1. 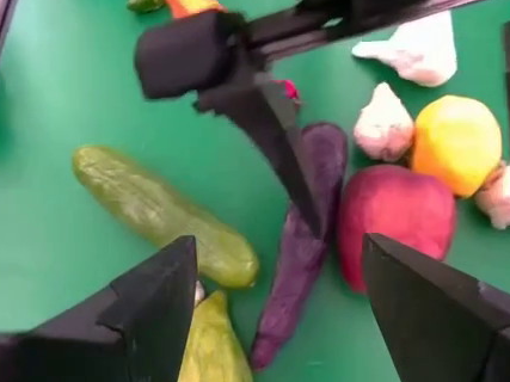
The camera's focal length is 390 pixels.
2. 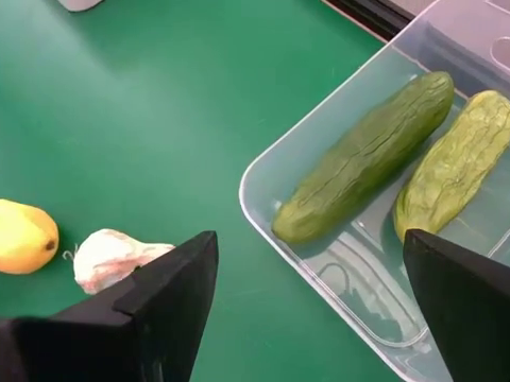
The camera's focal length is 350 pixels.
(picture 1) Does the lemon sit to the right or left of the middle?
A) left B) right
B

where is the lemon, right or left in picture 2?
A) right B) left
B

